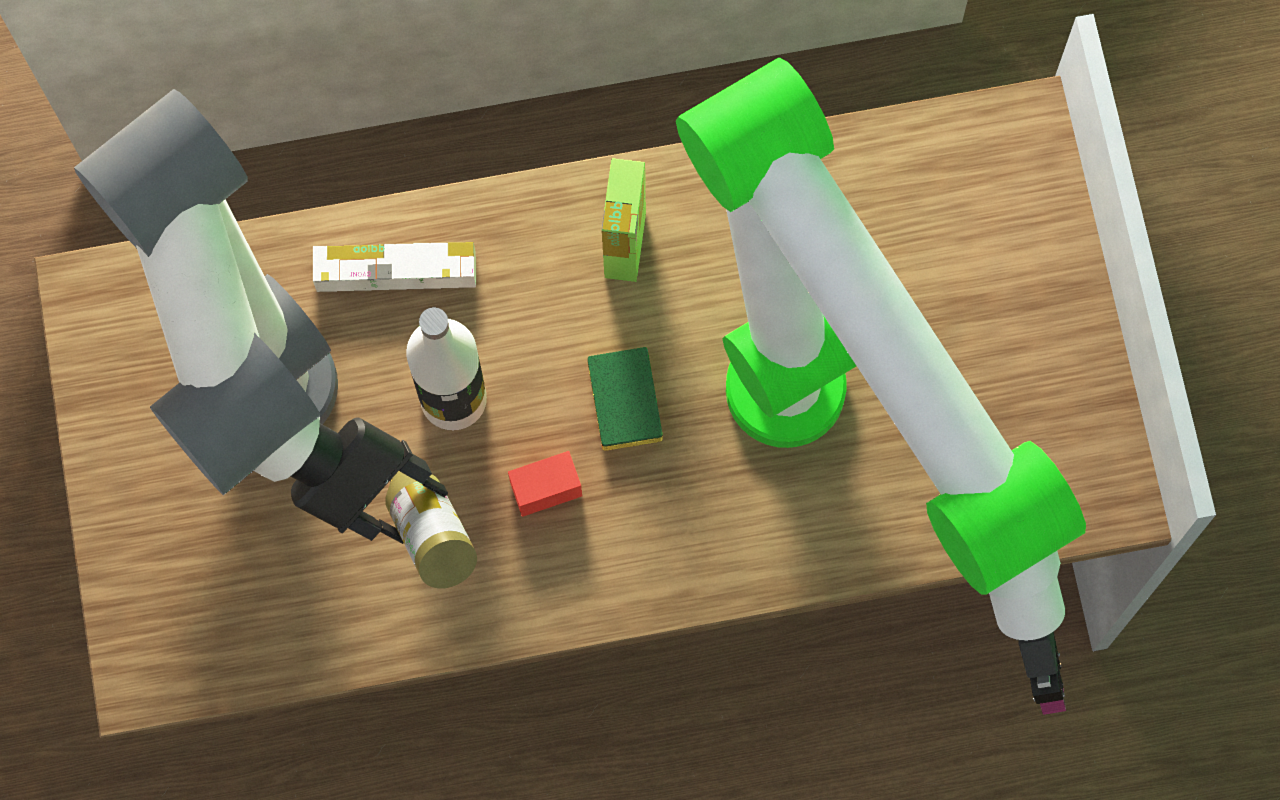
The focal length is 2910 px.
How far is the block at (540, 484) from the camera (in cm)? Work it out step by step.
Physical size ≈ 7.3 cm
Opposite edges: (514, 494), (576, 473)
Size in the image = sqrt((576 - 514)^2 + (494 - 473)^2) = 65 px
Distance = focal length * physical size / size in the image = 2910 * 7.3 / 65 = 326.8 cm
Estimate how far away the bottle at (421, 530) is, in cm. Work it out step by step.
Physical size ≈ 5.8 cm
Opposite edges: (402, 540), (455, 514)
Size in the image = sqrt((455 - 402)^2 + (540 - 514)^2) = 59 px
Distance = focal length * physical size / size in the image = 2910 * 5.8 / 59 = 286.1 cm
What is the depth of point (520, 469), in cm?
324.0
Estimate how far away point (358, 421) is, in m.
2.832
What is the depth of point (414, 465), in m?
2.870
